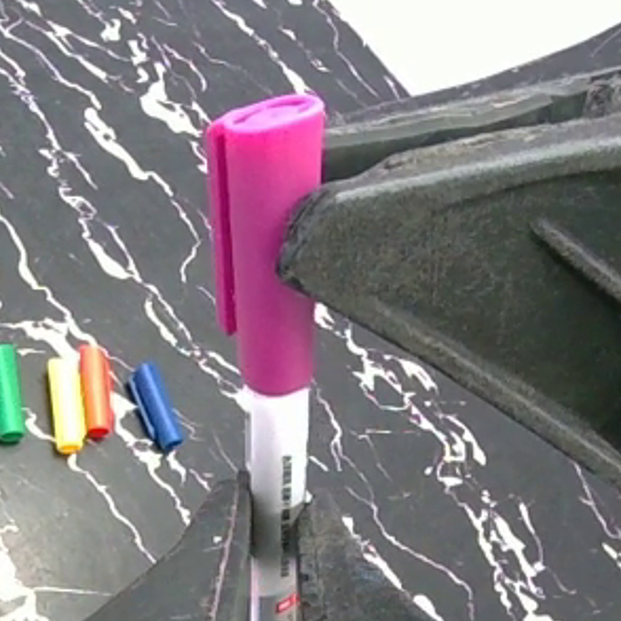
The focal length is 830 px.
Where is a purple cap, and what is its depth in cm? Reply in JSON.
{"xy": [265, 151], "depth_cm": 9.9}
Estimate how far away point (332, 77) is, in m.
0.61
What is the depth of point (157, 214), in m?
0.45
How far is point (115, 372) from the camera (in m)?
0.39
